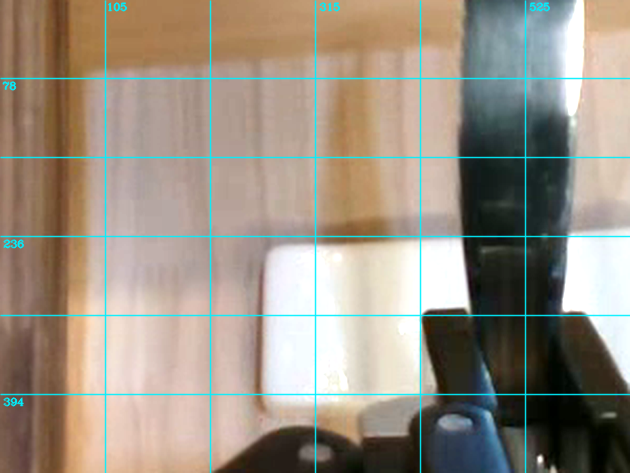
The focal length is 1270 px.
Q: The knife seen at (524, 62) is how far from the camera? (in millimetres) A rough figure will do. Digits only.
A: 147
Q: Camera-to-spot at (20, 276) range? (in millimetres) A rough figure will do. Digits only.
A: 238
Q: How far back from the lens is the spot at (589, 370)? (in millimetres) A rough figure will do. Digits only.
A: 159
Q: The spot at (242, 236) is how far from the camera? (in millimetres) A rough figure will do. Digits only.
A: 346
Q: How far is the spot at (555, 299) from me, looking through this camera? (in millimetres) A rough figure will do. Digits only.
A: 163
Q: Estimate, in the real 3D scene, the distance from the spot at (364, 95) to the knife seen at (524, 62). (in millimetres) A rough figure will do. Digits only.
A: 203
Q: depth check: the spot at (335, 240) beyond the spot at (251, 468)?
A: Yes
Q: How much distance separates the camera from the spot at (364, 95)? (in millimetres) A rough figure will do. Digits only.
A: 348
